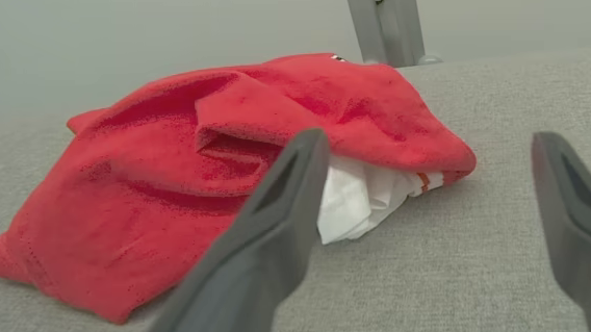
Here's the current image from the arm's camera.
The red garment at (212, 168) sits 0.253 metres from the camera.
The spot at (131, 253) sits 0.268 metres from the camera.
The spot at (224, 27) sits 0.792 metres from the camera.
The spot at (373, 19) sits 0.720 metres from the camera.
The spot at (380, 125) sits 0.245 metres from the camera.
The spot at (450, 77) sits 0.388 metres from the camera.
